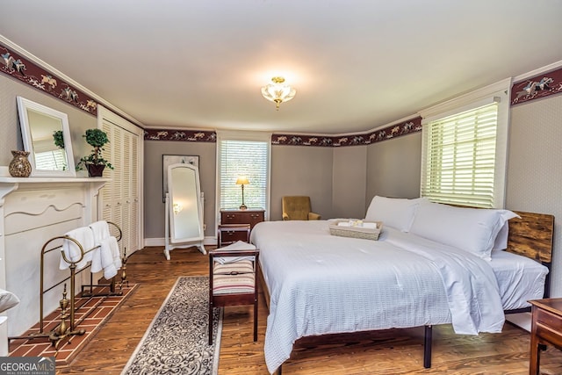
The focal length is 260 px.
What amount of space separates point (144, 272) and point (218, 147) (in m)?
2.59

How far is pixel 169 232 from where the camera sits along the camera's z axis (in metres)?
4.50

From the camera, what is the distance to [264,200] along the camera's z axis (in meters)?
5.41

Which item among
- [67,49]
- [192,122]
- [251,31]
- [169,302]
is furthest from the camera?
[192,122]

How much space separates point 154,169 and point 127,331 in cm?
337

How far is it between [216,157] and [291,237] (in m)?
3.09

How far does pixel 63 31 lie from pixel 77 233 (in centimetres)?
156

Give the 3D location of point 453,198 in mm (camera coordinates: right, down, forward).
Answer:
(2135, 141, 3199)

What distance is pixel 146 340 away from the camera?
2146 mm

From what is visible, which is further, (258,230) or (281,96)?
(258,230)

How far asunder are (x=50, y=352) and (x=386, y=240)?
9.71ft

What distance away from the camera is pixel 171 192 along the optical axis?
14.9ft

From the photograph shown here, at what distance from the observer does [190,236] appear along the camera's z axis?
15.3 ft

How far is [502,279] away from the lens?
200 centimetres

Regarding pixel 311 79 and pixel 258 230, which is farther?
pixel 258 230

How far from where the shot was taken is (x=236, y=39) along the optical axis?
180 centimetres

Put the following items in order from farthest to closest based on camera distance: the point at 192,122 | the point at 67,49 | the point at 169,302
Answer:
the point at 192,122 > the point at 169,302 > the point at 67,49

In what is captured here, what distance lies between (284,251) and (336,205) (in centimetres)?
358

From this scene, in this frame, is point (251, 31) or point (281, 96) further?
point (281, 96)

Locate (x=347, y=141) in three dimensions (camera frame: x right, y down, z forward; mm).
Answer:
(1399, -964, 5457)

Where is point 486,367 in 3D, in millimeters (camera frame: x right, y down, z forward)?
(1507, 1323, 1900)

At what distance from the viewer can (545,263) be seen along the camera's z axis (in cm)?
212

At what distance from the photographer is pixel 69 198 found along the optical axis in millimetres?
2709
